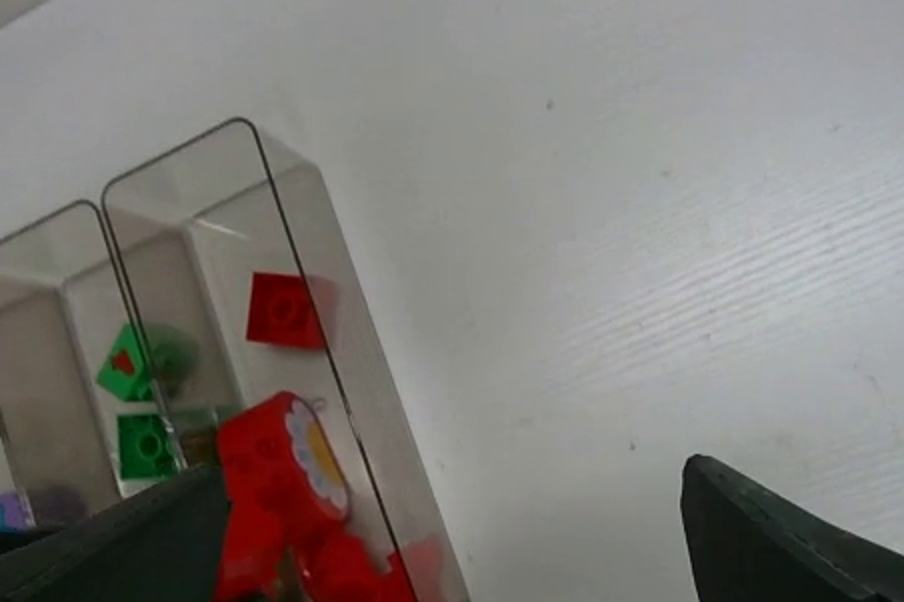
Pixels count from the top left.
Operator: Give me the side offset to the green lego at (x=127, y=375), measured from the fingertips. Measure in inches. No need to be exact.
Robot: Should be 6 in left.
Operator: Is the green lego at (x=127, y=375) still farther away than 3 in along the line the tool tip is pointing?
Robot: yep
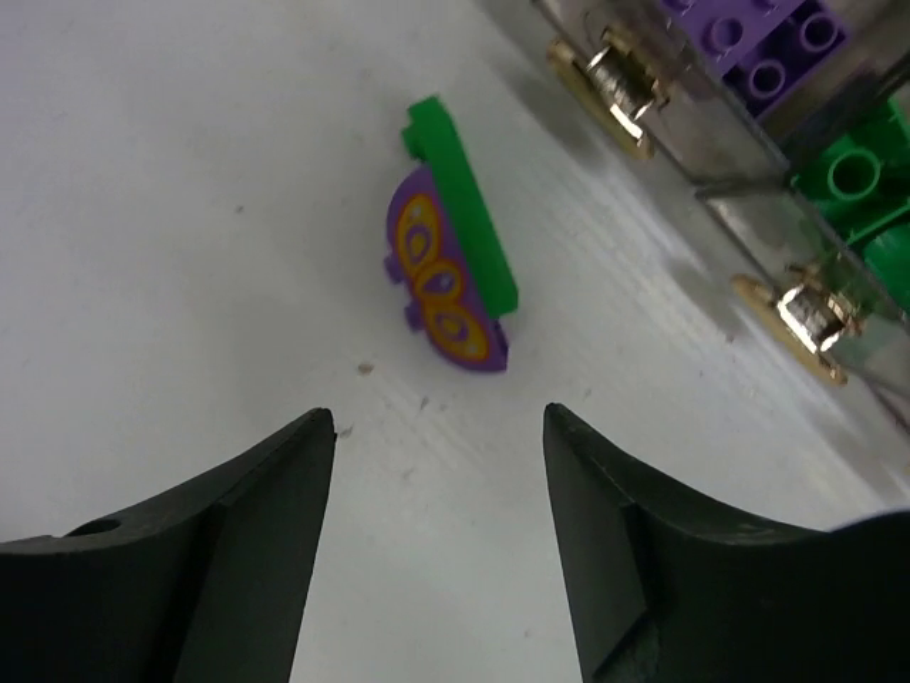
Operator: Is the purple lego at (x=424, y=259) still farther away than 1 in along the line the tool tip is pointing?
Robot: yep
